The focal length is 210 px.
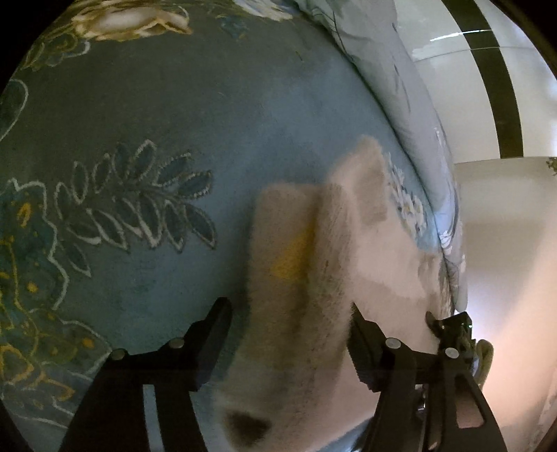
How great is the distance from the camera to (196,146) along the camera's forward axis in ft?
0.393

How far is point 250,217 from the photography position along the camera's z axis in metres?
0.144

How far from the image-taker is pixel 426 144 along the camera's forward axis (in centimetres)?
36.8

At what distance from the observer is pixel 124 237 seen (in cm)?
9.2

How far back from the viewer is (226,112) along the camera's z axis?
13.3 cm

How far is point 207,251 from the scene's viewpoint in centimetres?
12.3

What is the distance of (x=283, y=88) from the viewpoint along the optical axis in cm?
16.9

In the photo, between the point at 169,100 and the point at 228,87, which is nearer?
the point at 169,100

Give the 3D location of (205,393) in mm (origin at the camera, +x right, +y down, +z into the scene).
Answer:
(-51, 102, 113)

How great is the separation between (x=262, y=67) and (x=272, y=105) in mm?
49

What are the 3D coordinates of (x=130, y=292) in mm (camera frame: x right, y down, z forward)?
(-81, 27, 92)

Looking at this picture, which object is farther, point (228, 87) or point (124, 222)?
point (228, 87)

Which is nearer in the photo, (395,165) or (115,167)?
(115,167)

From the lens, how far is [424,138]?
0.357 meters

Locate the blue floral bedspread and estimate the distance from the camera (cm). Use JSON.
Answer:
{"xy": [157, 139], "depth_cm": 10.3}

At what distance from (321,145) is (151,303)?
19.7cm

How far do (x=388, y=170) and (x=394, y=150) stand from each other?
7.4 cm

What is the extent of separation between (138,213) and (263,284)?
92 mm

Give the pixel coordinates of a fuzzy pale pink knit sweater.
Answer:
(313, 284)
